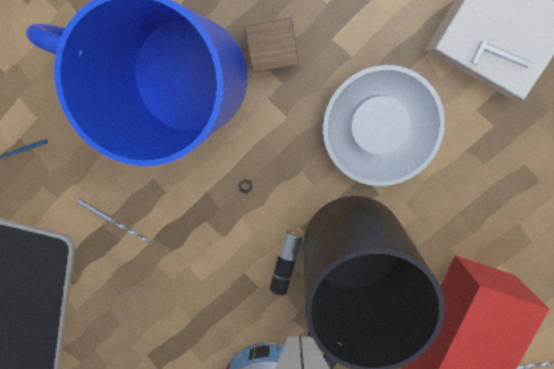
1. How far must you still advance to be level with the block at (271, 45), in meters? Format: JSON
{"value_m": 0.163}
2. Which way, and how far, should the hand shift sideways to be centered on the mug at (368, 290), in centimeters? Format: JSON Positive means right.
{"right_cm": 6.1}
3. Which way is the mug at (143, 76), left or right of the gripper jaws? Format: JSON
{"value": "left"}
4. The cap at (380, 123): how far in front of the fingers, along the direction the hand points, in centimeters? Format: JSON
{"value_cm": 16.6}
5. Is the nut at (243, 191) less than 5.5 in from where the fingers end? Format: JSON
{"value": false}
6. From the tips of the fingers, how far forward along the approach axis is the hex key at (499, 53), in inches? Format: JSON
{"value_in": 6.1}
